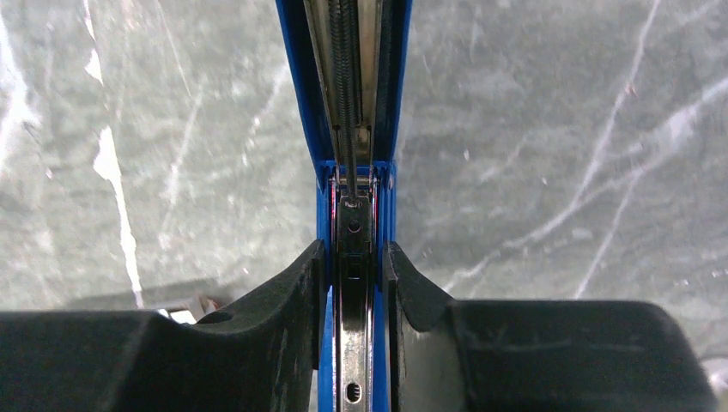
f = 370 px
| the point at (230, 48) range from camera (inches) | 5.6 |
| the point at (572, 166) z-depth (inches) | 6.0 |
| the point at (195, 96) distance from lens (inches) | 5.8 |
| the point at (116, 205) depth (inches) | 6.3 |
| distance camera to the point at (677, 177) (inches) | 6.1 |
